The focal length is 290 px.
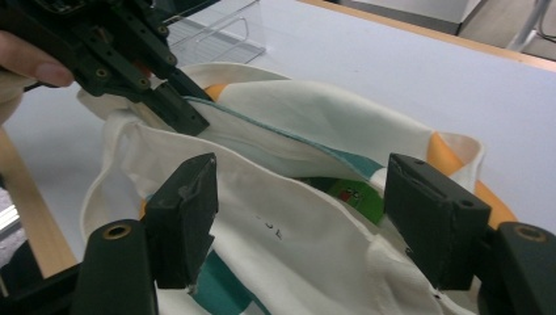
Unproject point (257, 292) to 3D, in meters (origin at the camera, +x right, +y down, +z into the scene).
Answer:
(-0.012, 0.083, 0.176)

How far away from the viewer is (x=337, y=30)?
0.45 metres

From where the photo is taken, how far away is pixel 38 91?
426 millimetres

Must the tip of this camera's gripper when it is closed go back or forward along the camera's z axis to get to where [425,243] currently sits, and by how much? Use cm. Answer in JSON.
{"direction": "back", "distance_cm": 3.3}

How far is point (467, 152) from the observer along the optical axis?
0.19 m

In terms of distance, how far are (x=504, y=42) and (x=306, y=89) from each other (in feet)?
5.61

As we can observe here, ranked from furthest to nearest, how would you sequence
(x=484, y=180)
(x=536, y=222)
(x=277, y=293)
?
(x=484, y=180) → (x=536, y=222) → (x=277, y=293)

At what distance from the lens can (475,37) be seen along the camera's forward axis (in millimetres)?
1481

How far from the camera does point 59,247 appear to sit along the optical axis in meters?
0.27

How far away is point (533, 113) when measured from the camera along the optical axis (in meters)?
0.30

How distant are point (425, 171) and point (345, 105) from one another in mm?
157

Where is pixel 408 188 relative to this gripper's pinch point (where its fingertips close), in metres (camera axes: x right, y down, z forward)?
(0.031, 0.003, -0.026)

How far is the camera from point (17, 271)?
33.2 centimetres

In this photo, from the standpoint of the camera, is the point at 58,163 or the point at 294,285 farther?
the point at 58,163

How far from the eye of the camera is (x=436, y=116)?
1.030 ft

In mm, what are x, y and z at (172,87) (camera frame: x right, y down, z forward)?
(-76, -51, 206)

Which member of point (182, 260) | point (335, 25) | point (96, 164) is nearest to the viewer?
point (182, 260)

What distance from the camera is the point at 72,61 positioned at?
0.552 feet

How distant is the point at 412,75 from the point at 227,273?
12.70 inches

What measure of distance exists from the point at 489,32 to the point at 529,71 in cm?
152.5

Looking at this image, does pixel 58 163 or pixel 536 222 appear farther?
pixel 58 163

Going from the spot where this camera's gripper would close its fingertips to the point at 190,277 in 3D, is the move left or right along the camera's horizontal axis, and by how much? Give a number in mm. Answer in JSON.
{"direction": "left", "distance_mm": 31}

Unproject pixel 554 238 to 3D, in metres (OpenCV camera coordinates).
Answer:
(0.060, 0.018, 0.062)

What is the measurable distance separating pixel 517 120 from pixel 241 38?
38.2cm

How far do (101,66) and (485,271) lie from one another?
0.686 ft

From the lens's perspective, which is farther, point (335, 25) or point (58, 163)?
point (335, 25)

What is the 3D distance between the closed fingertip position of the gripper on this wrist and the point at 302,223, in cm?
6.4
